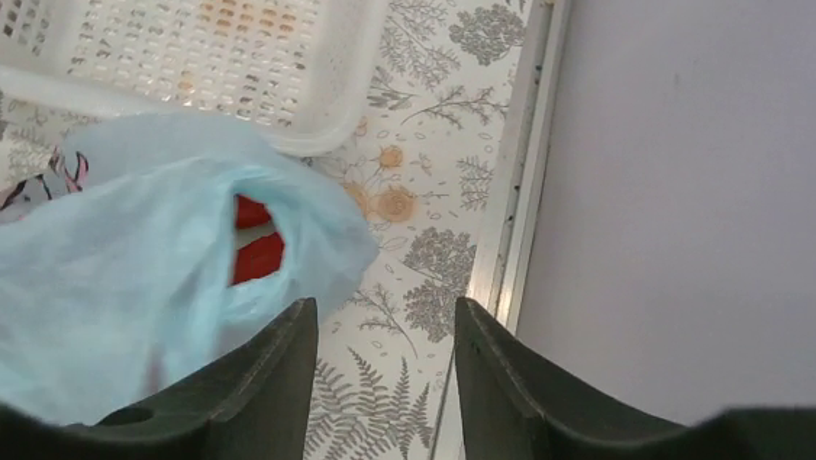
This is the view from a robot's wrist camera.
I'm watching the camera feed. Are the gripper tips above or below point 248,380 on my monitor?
The gripper tips appear above point 248,380 in the picture.
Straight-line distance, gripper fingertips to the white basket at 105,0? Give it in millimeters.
The Euclidean distance from the gripper fingertips to the white basket at 105,0 is 412 millimeters.
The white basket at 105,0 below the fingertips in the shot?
No.
